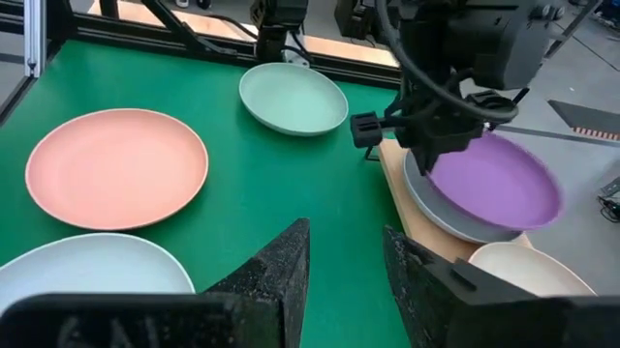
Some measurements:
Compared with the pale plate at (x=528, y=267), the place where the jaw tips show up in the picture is higher.
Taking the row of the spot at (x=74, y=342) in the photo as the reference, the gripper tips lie above it.
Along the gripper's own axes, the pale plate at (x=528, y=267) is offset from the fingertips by 242 mm right, 172 mm down and 206 mm forward.
